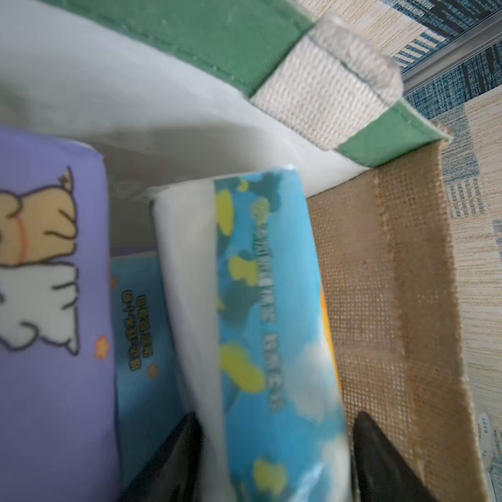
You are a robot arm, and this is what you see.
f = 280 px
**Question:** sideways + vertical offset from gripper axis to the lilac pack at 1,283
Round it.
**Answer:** left 0.06 m, up 0.05 m

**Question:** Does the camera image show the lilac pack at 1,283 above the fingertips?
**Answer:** yes

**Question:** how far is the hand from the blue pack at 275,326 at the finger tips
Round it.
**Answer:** 0.04 m

